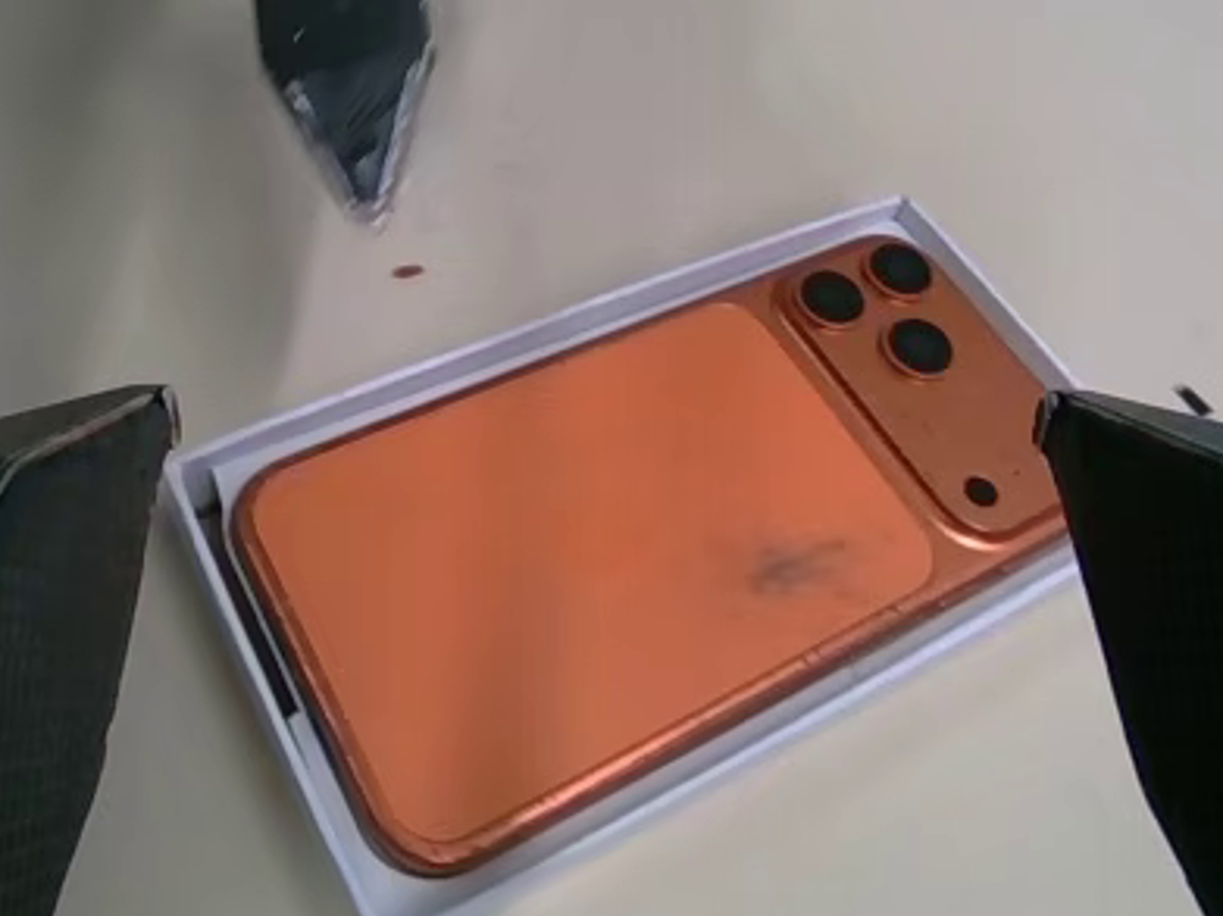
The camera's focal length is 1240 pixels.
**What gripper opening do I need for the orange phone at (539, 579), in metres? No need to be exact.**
Around 0.08 metres

